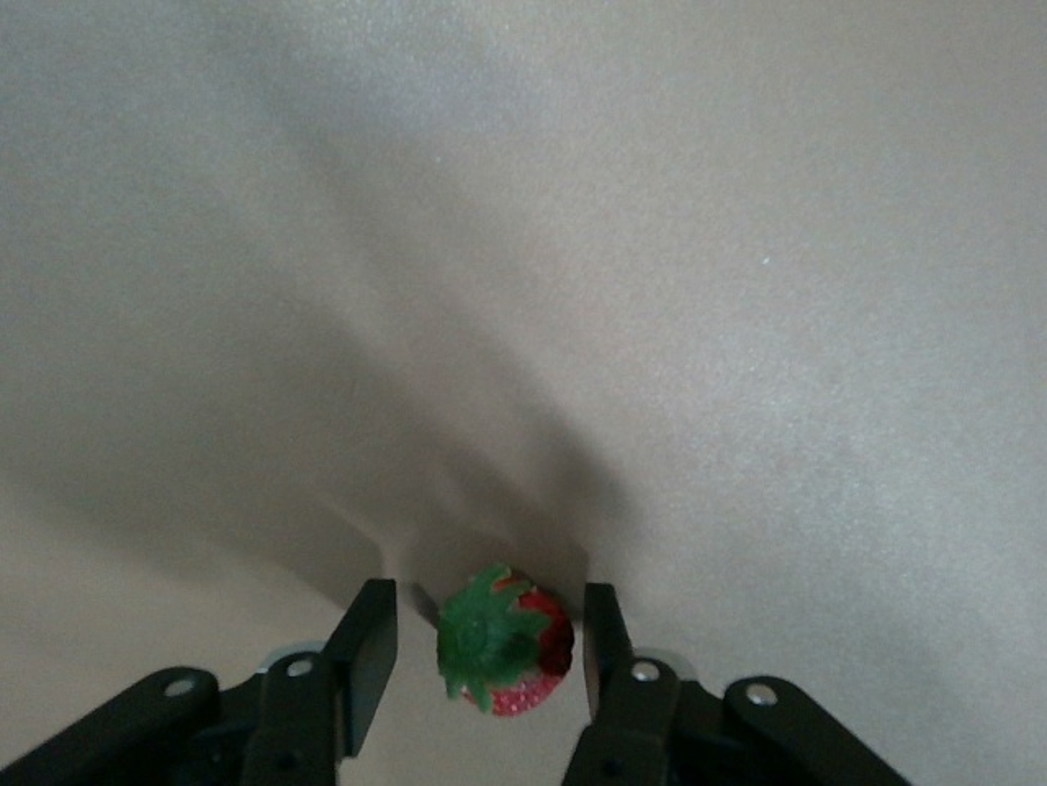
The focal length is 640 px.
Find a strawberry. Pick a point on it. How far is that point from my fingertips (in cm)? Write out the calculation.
Where the fingertips would meet: at (488, 640), depth ≈ 16.4 cm
Strawberry: at (504, 642), depth ≈ 14.3 cm
Forward = object depth - fingertip depth = 14.3 - 16.4 = -2.1 cm
Right of the fingertips ≈ 0.5 cm
Down from the fingertips ≈ -0.7 cm
Total distance = √(forward² + right² + down²) = √((-2.1)² + 0.5² + (-0.7)²) = 2.3 cm
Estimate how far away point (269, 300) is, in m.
0.145
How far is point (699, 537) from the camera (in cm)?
15.6
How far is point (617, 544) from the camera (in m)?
0.156
